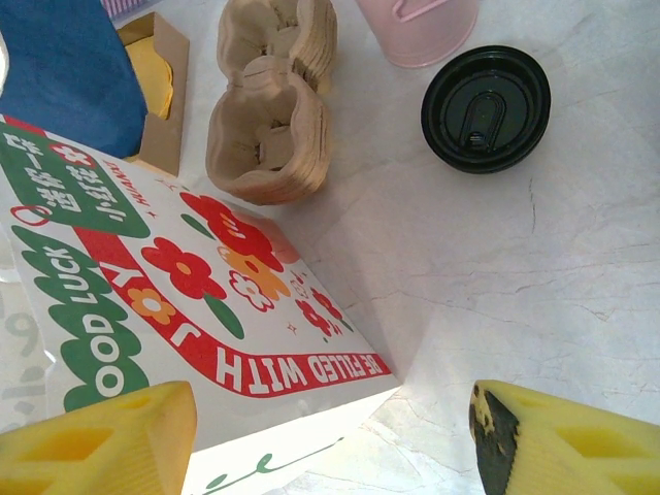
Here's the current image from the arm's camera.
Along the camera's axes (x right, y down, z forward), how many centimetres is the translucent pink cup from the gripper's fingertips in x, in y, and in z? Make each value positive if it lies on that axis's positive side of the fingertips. 7.6, -21.5, 24.1
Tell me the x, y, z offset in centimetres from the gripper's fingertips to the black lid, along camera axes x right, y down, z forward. 12.4, -14.8, 21.8
